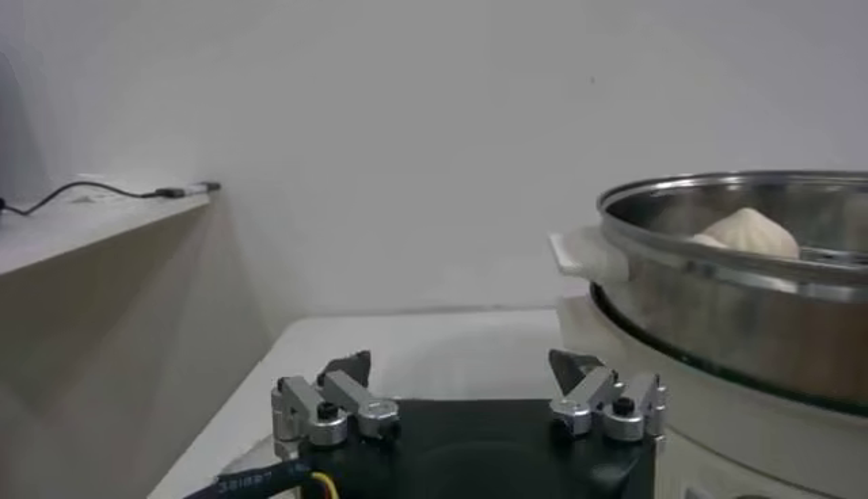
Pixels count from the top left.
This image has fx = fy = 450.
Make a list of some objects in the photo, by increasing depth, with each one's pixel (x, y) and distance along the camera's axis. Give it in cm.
metal steamer pot: [798, 330], 21.3 cm
white electric cooker base: [730, 440], 25.1 cm
white steamed bun: [747, 229], 36.4 cm
black usb cable: [204, 187], 65.1 cm

